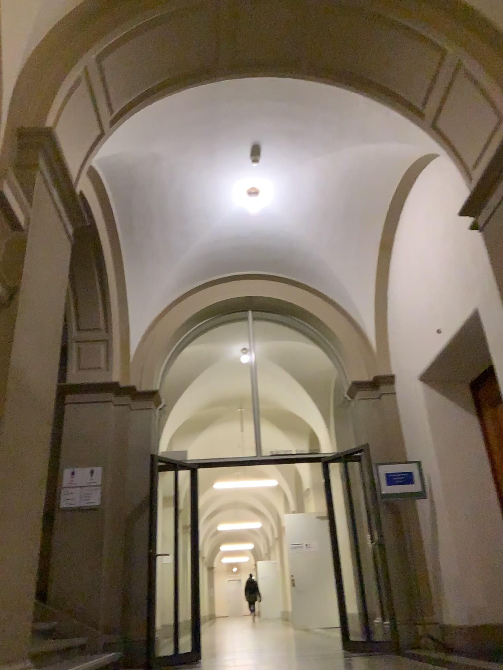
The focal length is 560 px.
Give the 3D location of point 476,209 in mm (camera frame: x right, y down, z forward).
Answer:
(1612, -845, 3975)

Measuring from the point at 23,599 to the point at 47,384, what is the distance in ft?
3.50

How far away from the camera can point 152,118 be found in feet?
15.8

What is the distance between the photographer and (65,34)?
3.55m

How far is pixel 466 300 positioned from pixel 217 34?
3.00m

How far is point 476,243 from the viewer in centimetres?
469

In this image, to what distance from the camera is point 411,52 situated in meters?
4.06

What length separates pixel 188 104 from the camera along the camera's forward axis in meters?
4.88

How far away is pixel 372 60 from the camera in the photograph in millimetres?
4285

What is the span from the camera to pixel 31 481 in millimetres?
2750

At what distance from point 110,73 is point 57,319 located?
6.05ft

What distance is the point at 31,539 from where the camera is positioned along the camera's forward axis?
2.66 m

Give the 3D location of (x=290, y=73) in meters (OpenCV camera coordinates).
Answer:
(0.33, -2.07, 4.53)

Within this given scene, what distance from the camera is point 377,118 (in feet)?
16.2

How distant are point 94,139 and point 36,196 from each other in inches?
45.4

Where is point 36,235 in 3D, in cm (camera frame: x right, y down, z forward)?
(-117, -51, 306)
